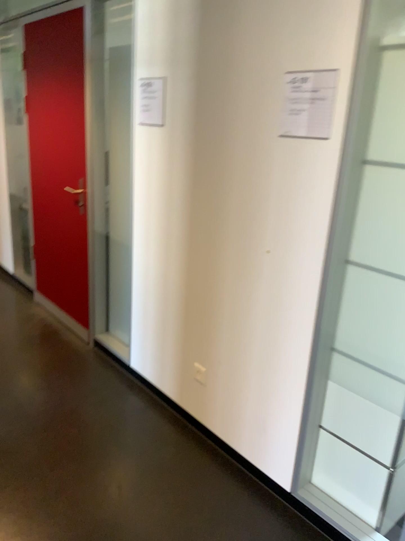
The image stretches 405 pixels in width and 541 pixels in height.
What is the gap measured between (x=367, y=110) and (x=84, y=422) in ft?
6.29

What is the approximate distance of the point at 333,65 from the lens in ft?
4.73

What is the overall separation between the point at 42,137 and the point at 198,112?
1816 millimetres

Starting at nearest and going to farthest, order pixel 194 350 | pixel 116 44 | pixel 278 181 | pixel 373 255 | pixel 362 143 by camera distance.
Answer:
pixel 362 143 < pixel 373 255 < pixel 278 181 < pixel 194 350 < pixel 116 44

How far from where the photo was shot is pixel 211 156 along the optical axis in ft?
6.44

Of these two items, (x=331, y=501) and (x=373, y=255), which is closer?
(x=373, y=255)

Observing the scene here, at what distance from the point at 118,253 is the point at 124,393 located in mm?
867

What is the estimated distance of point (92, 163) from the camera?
9.10ft

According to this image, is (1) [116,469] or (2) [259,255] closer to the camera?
(2) [259,255]

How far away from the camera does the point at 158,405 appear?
2.48 m

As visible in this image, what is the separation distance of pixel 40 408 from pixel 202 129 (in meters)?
1.65

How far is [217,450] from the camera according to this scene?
2.18m

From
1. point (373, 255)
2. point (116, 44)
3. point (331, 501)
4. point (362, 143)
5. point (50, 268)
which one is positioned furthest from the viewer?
point (50, 268)

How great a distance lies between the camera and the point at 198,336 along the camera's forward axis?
87.9 inches

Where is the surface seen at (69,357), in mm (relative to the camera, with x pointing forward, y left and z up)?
(2902, 848, -594)

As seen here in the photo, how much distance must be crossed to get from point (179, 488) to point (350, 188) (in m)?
1.42

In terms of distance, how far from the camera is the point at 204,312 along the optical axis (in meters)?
2.16

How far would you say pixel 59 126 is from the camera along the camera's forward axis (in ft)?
10.2

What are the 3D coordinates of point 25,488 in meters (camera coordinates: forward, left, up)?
(1.87, 0.73, -0.92)

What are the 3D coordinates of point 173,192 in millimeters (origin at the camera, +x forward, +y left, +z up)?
(2213, 141, 353)

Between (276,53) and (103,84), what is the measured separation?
138cm

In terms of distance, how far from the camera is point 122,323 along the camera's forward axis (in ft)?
9.96

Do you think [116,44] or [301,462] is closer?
[301,462]
